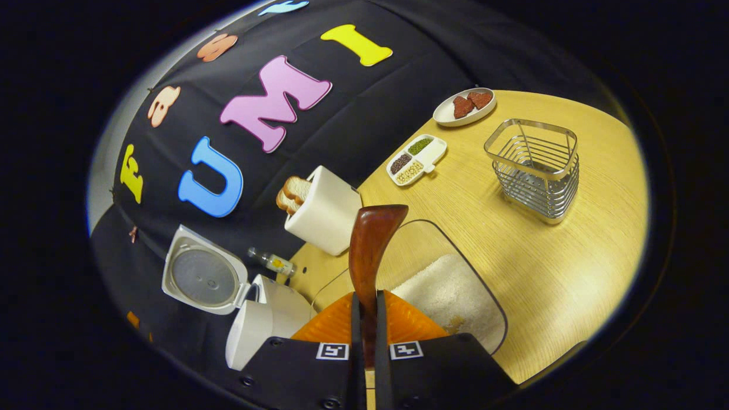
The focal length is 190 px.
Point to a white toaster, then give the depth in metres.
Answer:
(326,212), 0.392 metres

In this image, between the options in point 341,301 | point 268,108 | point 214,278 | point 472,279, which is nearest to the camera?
point 341,301

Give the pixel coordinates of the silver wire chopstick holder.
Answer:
[536,167]

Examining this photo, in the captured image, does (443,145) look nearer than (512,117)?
No

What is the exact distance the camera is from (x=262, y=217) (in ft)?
2.39

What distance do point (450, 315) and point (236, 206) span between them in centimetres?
83.2

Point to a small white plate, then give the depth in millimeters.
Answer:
(463, 106), 394 millimeters

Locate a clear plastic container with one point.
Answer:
(460, 259)

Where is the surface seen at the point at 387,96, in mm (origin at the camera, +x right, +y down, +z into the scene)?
(84, -460, 589)

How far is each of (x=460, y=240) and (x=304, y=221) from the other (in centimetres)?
30.8

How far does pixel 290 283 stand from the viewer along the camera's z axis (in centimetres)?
60.7

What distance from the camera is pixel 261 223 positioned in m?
0.73

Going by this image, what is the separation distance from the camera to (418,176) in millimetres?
399

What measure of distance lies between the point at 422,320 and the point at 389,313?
0.02 m

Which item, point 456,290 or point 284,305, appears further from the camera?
point 284,305

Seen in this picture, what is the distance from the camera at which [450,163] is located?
0.35 meters

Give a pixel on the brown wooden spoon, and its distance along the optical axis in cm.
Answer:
[371,246], 10.1 cm

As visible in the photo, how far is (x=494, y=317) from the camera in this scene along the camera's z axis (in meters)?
0.13

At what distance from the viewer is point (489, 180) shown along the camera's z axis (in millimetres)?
253

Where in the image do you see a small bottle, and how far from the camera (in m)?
(272, 261), 0.585 m

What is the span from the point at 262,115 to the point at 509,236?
30.36 inches

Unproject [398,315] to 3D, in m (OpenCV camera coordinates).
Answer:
(0.020, 0.076, 0.096)

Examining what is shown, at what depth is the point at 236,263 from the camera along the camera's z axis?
1.275ft
